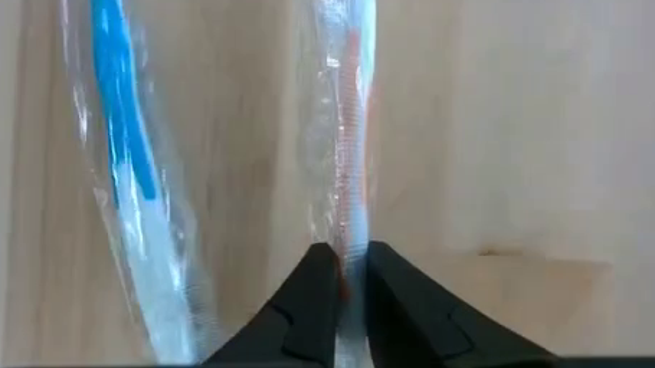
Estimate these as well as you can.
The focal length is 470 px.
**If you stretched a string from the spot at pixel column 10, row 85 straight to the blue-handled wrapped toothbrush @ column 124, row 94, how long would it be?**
1.4 in.

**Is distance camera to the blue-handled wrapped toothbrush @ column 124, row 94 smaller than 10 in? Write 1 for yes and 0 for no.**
1

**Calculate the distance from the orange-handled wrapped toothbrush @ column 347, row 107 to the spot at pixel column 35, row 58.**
3.4 in.

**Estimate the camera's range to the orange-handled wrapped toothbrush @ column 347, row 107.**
4.7 in.

